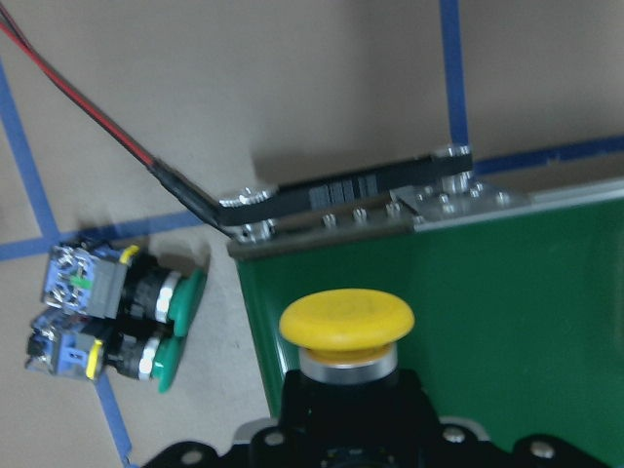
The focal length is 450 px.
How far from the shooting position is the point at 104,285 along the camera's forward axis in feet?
0.787

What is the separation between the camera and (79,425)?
0.973 feet

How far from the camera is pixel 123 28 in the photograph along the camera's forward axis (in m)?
0.231

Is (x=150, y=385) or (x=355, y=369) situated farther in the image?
(x=150, y=385)

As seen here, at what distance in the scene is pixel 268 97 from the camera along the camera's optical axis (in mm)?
245

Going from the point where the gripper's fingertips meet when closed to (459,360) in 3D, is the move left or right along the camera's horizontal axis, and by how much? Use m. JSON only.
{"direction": "right", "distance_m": 0.056}

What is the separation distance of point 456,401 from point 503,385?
0.024 meters

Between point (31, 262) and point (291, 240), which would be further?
point (31, 262)

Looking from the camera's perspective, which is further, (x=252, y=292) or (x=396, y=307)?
(x=252, y=292)

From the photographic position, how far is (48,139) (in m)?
0.245

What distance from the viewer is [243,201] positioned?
0.188m

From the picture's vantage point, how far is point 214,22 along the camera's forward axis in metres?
0.234

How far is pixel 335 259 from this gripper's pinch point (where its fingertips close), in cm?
5.9

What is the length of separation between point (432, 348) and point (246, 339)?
12.5 cm

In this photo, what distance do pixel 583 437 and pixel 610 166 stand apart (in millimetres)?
153

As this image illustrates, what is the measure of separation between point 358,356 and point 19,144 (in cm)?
22.3

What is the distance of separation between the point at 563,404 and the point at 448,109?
0.540ft

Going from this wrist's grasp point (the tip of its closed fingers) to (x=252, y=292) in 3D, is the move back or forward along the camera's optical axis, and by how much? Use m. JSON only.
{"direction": "forward", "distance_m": 0.039}

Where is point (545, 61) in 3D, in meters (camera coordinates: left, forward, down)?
(-0.127, 0.249, -0.095)

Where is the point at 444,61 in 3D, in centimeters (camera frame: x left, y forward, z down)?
(-7.0, 24.5, -9.3)

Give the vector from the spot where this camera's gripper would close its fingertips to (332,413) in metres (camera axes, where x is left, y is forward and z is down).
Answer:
(0.007, -0.032, -0.007)

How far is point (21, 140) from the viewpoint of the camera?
0.244 metres

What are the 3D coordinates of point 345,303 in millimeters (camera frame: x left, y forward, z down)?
(-10, 153, 24)

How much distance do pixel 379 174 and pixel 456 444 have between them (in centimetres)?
12.4

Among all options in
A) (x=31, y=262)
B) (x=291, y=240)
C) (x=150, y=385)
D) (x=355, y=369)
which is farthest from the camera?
(x=150, y=385)

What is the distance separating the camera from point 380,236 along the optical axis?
194mm

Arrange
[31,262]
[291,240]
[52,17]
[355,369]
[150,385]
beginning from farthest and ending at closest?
[150,385] > [31,262] > [52,17] > [291,240] > [355,369]
